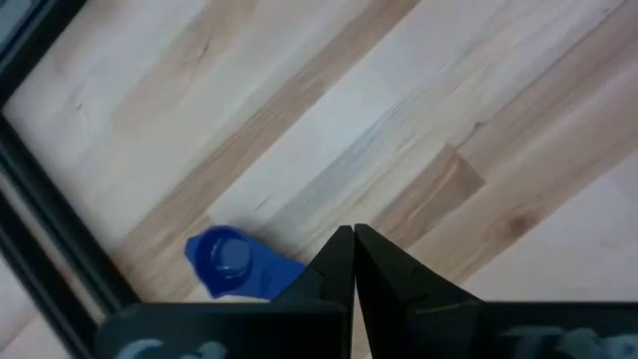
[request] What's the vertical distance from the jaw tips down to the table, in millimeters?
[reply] Approx. 142 mm
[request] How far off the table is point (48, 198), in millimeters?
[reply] Approx. 15 mm
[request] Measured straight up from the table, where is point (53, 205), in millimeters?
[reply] Approx. 15 mm
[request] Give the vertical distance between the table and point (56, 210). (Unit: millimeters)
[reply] Approx. 16 mm
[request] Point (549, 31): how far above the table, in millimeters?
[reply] Approx. 0 mm
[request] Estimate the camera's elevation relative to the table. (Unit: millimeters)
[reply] Approx. 251 mm
